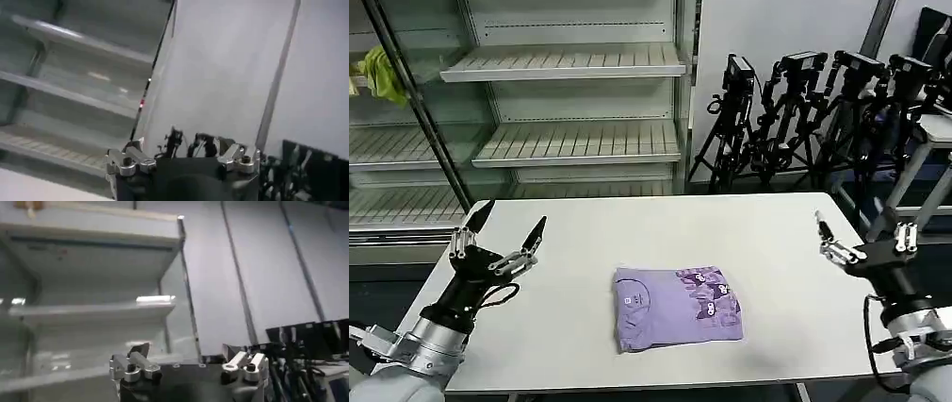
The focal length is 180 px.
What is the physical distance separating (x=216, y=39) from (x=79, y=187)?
1.682 metres

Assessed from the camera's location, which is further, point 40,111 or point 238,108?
point 238,108

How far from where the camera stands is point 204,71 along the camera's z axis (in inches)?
66.20

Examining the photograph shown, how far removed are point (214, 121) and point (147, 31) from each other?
3.212 ft

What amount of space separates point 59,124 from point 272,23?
6.819ft

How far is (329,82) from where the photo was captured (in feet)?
5.759

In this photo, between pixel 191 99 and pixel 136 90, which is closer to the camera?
pixel 136 90

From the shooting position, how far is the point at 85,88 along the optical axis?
142.3 centimetres

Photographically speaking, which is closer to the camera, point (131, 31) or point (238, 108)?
point (131, 31)

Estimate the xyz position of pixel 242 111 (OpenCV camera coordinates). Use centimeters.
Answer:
(62.9, 6.8, 171.2)

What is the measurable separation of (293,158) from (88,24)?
202.8cm

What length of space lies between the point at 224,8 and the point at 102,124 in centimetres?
150.7

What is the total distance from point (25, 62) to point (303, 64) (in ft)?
7.778

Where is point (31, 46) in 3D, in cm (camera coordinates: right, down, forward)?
(-104.6, -41.6, 129.0)

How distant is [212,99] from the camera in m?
1.686

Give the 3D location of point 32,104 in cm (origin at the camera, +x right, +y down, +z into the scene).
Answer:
(-109.9, 0.5, 136.0)

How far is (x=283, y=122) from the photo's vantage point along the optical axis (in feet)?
5.668

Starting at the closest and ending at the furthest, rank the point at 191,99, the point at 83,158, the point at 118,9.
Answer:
the point at 83,158 < the point at 118,9 < the point at 191,99

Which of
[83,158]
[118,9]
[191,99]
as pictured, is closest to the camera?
[83,158]

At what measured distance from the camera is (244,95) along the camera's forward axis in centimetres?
171.4

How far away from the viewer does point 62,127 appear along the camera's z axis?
1.368m

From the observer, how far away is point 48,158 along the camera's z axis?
1.002 metres

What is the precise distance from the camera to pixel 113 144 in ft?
4.541
